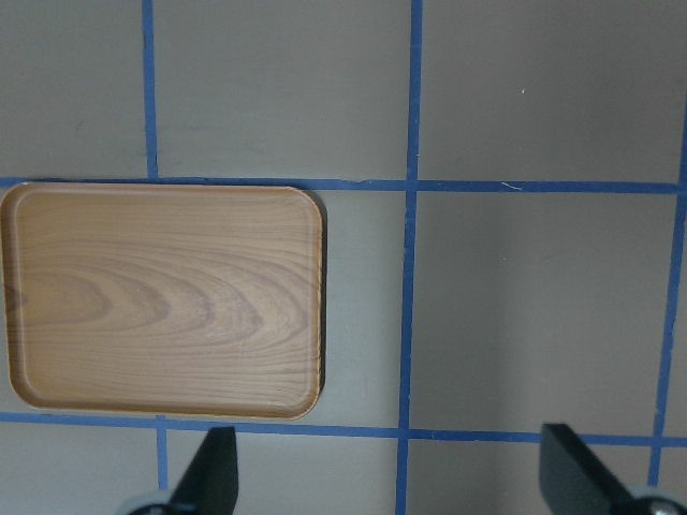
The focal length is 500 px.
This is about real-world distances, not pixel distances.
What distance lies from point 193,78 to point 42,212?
0.644 ft

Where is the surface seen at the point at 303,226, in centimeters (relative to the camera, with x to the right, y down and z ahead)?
(-4.1, -3.1, 46.8)

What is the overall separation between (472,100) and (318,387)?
0.304 m

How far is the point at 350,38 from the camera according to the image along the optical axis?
447 millimetres

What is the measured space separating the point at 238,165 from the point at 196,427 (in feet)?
0.863

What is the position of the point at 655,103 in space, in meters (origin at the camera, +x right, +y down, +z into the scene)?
(0.273, -0.139, 0.439)

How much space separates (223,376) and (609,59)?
45.9 centimetres

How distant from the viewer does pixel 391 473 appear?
1.621 feet

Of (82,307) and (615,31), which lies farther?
(82,307)

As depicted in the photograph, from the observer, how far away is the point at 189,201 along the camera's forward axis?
47.2 centimetres

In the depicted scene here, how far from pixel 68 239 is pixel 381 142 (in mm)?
315

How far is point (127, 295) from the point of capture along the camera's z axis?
0.486 meters

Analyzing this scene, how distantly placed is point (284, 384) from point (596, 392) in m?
0.298

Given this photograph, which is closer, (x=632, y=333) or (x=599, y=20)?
(x=599, y=20)

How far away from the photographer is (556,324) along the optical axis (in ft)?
1.533

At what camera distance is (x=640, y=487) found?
1.575ft

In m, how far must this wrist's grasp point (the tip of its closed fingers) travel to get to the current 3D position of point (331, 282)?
0.317

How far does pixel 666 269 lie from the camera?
45.5cm

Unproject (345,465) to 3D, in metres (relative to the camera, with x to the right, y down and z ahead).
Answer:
(-0.002, 0.204, 0.495)

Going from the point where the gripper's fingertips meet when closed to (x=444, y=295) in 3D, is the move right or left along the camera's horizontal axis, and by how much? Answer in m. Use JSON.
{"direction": "right", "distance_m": 0.080}

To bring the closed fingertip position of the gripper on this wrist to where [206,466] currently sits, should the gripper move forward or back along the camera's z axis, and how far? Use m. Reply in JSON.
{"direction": "back", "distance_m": 0.037}

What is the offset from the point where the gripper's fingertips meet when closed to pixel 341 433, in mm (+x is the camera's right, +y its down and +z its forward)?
(-17, 115, 331)

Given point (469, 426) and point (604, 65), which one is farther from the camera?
point (469, 426)

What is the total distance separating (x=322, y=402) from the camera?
0.489 meters

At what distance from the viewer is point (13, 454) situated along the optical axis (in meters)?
0.514
